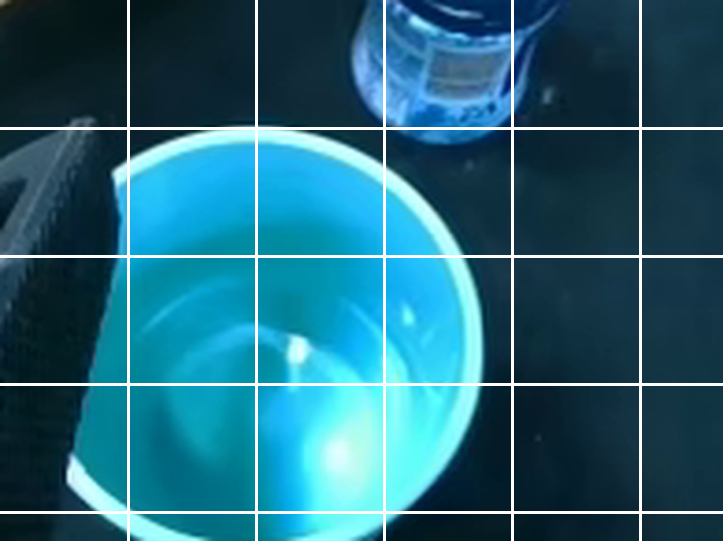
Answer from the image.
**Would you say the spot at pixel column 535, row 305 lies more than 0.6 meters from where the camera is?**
Nope

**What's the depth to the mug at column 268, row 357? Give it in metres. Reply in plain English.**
The range from the camera to the mug at column 268, row 357 is 0.298 meters.

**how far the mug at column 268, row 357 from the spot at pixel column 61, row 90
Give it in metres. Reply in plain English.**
distance from the mug at column 268, row 357 to the spot at pixel column 61, row 90 is roughly 0.095 meters

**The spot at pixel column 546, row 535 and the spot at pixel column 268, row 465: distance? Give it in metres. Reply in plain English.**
From the spot at pixel column 546, row 535 to the spot at pixel column 268, row 465 it is 0.070 meters.

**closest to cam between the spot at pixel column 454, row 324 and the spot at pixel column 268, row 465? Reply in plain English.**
Checking the spot at pixel column 454, row 324 against the spot at pixel column 268, row 465, the one with less depth is the spot at pixel column 454, row 324.

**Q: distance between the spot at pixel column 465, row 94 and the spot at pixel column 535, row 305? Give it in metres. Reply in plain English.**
The spot at pixel column 465, row 94 and the spot at pixel column 535, row 305 sit about 0.059 meters from each other.

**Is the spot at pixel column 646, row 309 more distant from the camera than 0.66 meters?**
Nope

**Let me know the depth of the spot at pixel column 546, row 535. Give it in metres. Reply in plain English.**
The distance from the camera to the spot at pixel column 546, row 535 is 0.295 meters.

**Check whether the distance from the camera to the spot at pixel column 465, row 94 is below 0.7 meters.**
Yep

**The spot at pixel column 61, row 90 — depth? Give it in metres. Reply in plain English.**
Relative to the camera, the spot at pixel column 61, row 90 sits at a depth of 0.327 meters.

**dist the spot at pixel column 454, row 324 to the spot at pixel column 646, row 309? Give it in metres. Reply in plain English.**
The actual distance between the spot at pixel column 454, row 324 and the spot at pixel column 646, row 309 is close to 0.113 meters.

